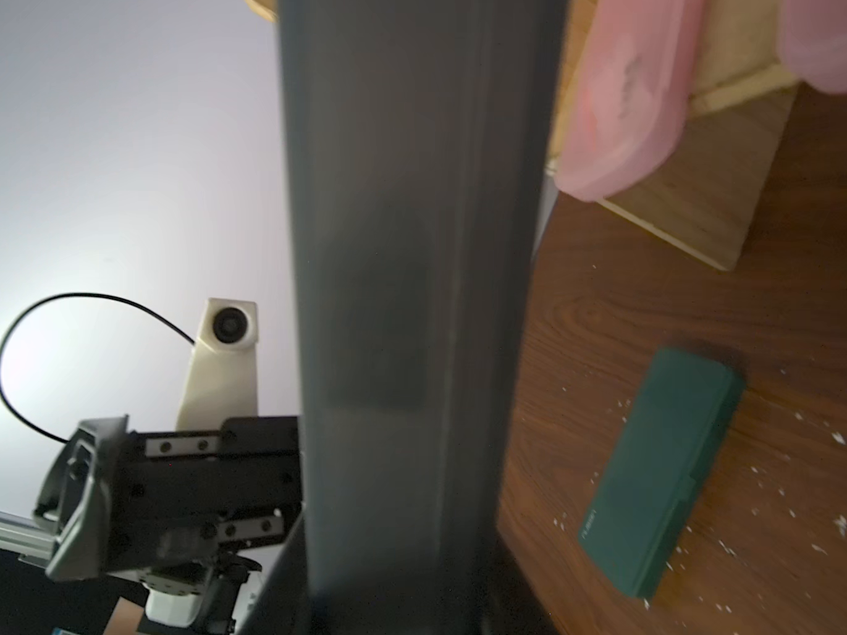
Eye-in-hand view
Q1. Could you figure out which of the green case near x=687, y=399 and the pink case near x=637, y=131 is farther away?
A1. green case

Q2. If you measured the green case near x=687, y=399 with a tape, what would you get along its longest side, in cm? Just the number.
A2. 19.7

